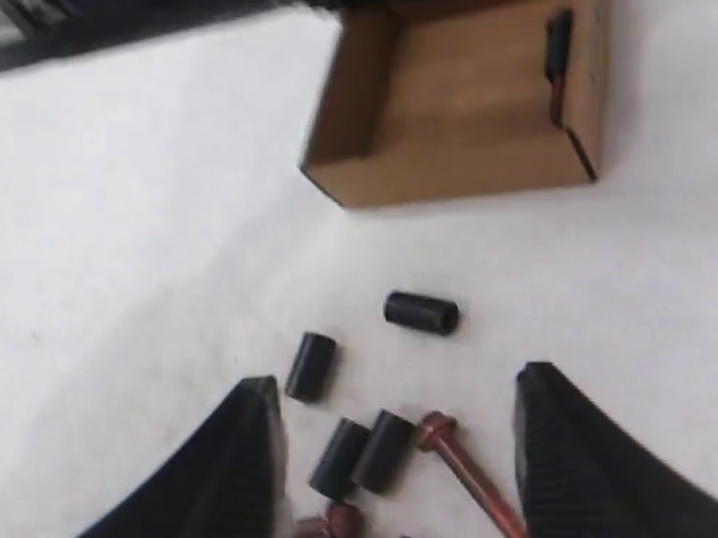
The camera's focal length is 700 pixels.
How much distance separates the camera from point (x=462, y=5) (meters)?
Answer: 0.442 m
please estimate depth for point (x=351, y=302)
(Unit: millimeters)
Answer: 378 mm
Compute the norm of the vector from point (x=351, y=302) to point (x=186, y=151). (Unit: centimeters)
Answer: 21.8 cm
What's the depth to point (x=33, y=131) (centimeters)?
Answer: 65.7 cm
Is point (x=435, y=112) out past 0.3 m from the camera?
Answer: Yes
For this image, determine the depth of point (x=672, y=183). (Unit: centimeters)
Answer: 31.8 cm
